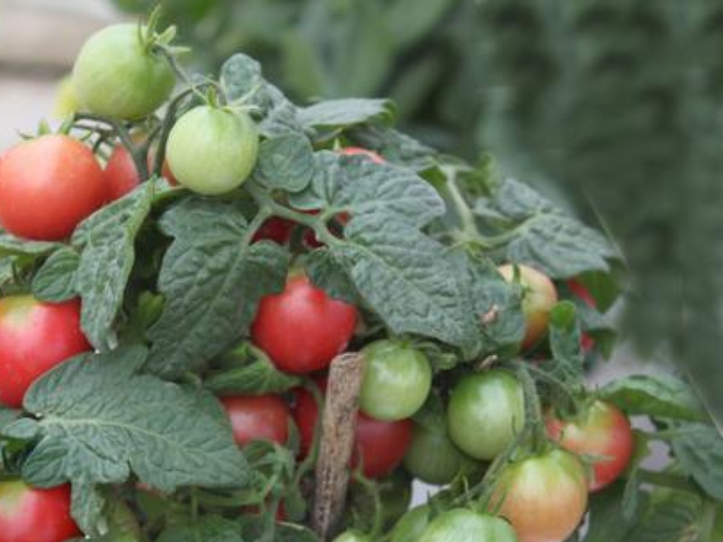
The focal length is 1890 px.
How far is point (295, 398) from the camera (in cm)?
51.0
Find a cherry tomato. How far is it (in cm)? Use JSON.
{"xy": [13, 530], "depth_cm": 46.6}
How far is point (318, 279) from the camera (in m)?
0.46
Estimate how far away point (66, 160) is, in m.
0.47
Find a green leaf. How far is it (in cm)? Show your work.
Position in the image: (125, 429)
Edges: (27, 409), (240, 452)
Apparent size = sqrt((240 - 27)**2 + (452 - 409)**2) = 217 px
Physical size ~ 5.2 cm
Depth = focal length * physical size / apparent size = 1890 * 5.2 / 217 = 45.3 cm
